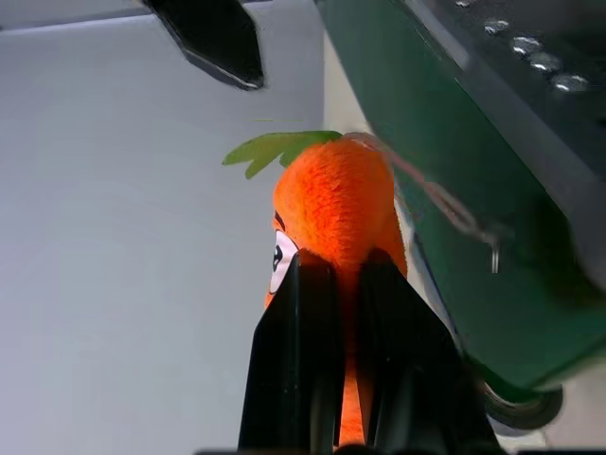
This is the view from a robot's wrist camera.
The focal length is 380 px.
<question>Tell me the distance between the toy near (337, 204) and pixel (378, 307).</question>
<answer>Roughly 0.025 m.</answer>
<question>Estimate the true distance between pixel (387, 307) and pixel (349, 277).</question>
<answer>Roughly 0.012 m.</answer>
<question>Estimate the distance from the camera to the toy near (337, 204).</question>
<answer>Roughly 0.084 m.</answer>
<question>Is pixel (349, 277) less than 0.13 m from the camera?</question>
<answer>Yes.</answer>
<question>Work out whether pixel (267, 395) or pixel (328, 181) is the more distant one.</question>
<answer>Pixel (328, 181).</answer>
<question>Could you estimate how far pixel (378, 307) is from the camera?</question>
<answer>Roughly 0.070 m.</answer>
